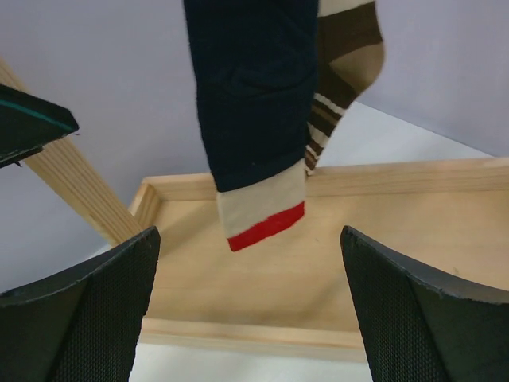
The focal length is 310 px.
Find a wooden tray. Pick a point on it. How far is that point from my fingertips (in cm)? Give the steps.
Where the fingertips would meet: pixel (249, 235), depth ≈ 14.9 cm
Wooden tray: pixel (274, 298), depth ≈ 37.7 cm
Ahead = object depth − fingertip depth = 37.7 − 14.9 = 22.8 cm
Right of the fingertips ≈ 2.8 cm
Down from the fingertips ≈ 10.8 cm
Distance = √(ahead² + right² + down²) = √(22.8² + 2.8² + 10.8²) = 25.4 cm
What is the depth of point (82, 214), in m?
0.348
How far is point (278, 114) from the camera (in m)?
0.190
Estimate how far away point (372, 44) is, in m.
0.253
